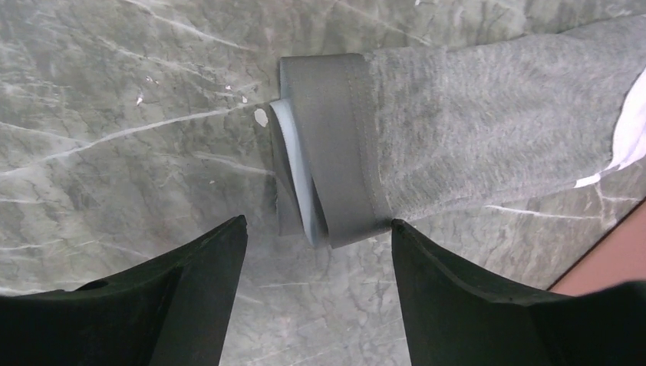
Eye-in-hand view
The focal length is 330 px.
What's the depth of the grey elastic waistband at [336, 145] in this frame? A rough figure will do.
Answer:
132 mm.
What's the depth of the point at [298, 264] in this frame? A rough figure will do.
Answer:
199 mm.
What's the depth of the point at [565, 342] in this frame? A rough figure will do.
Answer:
43 mm.
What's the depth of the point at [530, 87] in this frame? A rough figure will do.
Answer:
157 mm.
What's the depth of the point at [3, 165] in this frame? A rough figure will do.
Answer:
124 mm.
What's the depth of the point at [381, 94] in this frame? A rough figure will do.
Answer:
131 mm.
